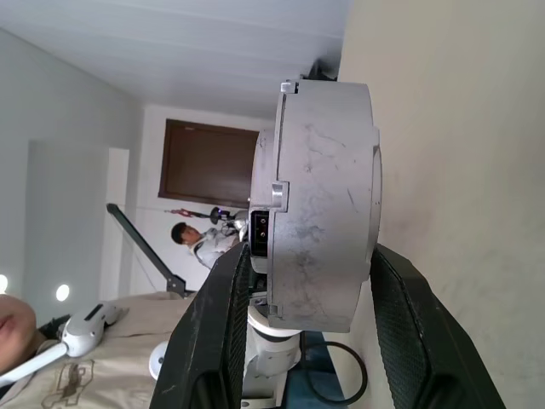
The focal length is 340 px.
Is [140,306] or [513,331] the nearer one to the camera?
[513,331]

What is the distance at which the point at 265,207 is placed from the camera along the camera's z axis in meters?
0.09

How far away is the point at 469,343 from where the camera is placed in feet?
0.22

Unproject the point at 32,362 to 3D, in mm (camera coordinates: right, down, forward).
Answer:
(-441, 299, 622)

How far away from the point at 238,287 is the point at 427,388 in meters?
0.04

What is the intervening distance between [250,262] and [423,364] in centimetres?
5.0

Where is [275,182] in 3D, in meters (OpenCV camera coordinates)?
(0.002, -0.005, 0.084)

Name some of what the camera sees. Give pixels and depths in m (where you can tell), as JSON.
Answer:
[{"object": "motor housing", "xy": [319, 239], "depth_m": 0.084}, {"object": "person", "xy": [200, 241]}, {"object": "dark doorway", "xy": [209, 166]}]

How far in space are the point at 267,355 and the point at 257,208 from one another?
277mm

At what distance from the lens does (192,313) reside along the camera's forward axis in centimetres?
7.1

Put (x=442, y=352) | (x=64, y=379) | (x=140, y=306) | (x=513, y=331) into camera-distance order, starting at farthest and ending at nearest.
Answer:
(x=140, y=306) > (x=64, y=379) > (x=513, y=331) > (x=442, y=352)

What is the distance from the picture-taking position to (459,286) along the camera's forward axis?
0.691 ft

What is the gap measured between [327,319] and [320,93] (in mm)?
65

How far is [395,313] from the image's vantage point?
0.254 feet

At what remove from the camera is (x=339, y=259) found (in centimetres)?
8.5

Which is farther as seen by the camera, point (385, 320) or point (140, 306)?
point (140, 306)

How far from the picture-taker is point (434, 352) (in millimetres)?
65

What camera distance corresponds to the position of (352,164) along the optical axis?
8.4cm
